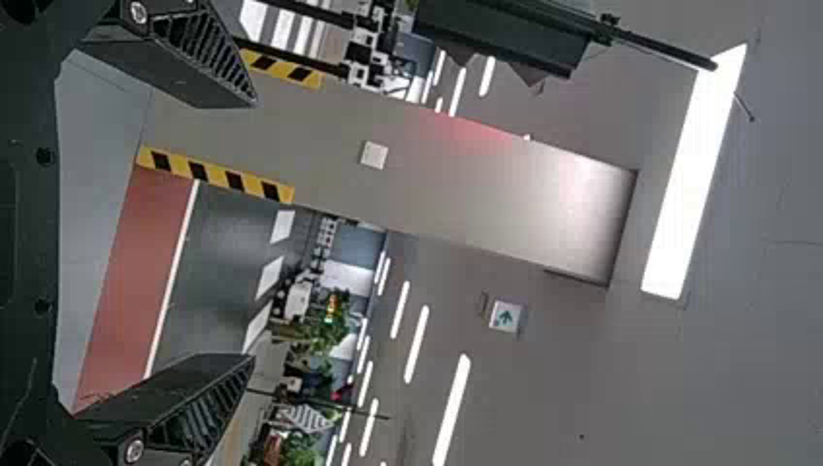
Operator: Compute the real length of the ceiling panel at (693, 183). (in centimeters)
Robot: 120.1
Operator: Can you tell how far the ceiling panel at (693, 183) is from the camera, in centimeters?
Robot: 198.1
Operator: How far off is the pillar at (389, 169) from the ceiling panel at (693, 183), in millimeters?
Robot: 1480
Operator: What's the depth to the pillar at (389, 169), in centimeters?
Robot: 220.9
